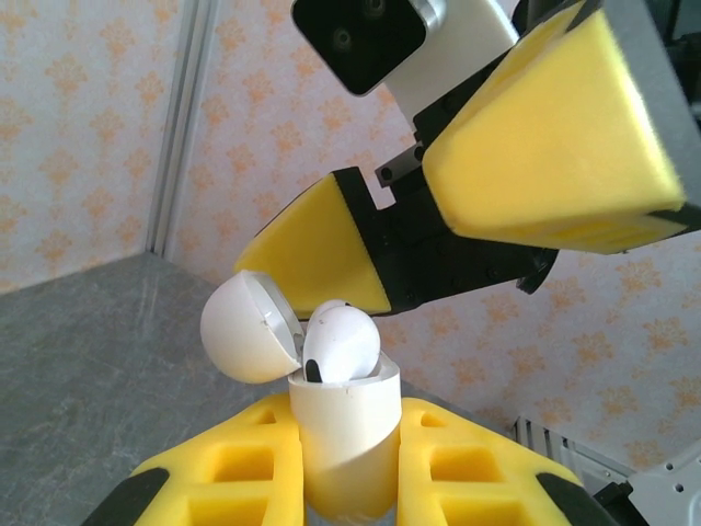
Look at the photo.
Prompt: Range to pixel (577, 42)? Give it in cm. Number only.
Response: 6.8

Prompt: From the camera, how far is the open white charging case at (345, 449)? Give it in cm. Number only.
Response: 7.2

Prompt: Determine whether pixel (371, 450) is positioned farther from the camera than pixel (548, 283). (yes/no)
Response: no

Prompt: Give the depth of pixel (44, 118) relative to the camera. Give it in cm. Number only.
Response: 55.3

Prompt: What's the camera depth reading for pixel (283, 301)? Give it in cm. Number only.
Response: 8.6

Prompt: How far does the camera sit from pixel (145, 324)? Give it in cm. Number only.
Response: 60.6

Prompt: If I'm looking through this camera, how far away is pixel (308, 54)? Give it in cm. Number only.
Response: 66.6

